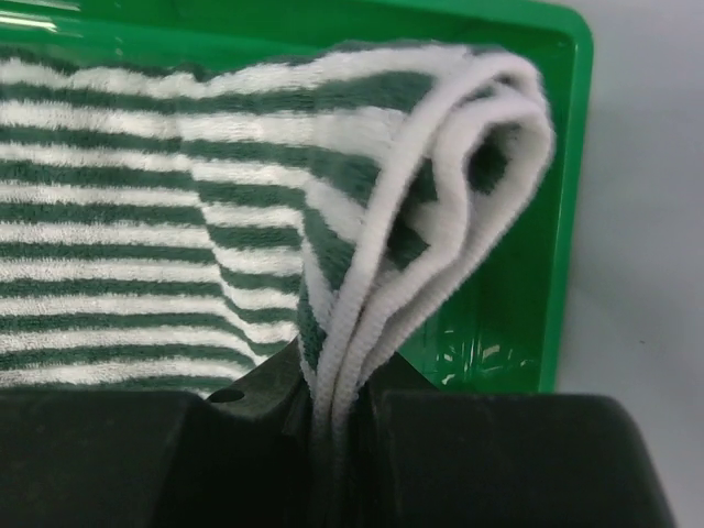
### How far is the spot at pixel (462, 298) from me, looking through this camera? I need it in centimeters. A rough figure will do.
27 centimeters

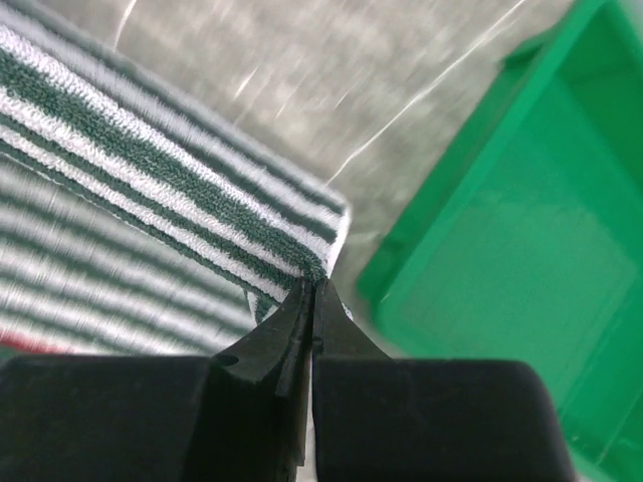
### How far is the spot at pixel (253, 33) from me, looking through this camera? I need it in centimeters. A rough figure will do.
22 centimeters

